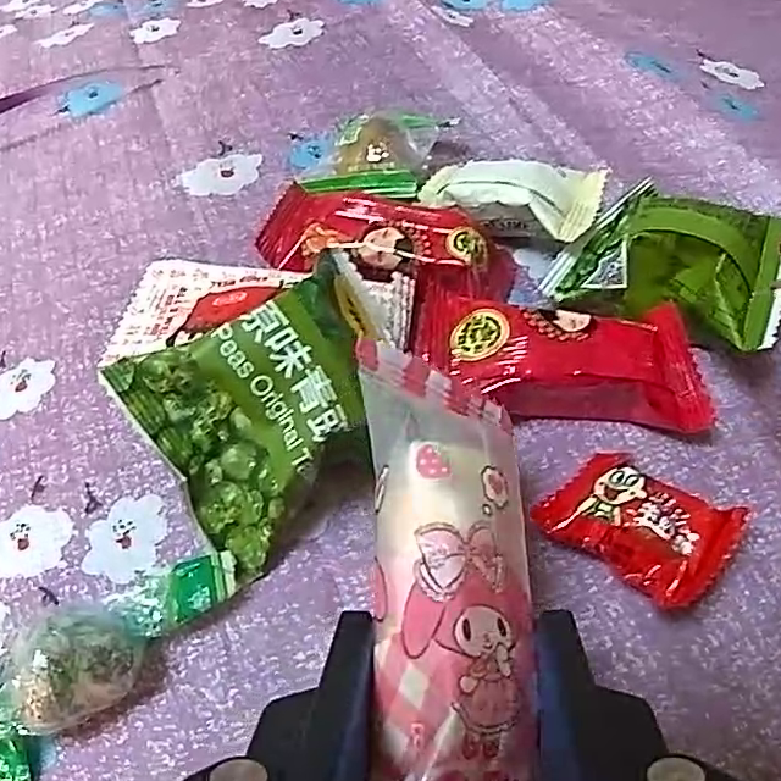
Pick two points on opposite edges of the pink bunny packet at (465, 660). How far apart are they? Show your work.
True size: about 2.3 cm
Endpoints: (373, 657), (536, 663)
Size in the image = sqrt((536 - 373)^2 + (663 - 657)^2) = 163 px
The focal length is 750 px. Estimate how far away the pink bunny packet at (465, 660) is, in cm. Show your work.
Depth = focal length * true size / size in the image = 750 * 2.3 / 163 = 10.6 cm
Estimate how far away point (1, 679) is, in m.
0.118
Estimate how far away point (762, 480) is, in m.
0.172
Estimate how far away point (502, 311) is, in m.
0.173
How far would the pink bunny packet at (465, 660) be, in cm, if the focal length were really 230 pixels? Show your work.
Depth = focal length * true size / size in the image = 230 * 2.3 / 163 = 3.2 cm
